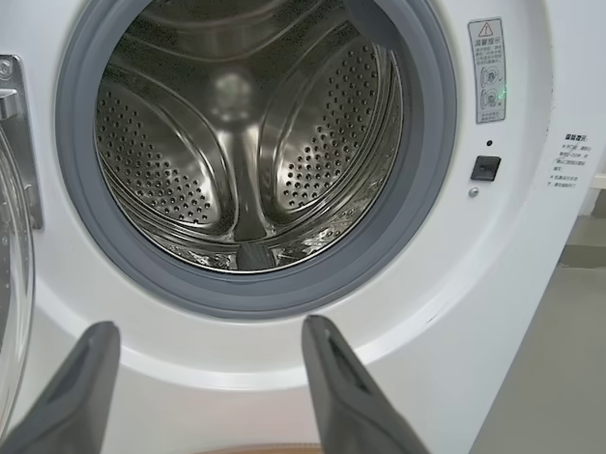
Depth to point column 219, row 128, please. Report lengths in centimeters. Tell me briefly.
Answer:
Point column 219, row 128 sits 69.0 cm from the camera.
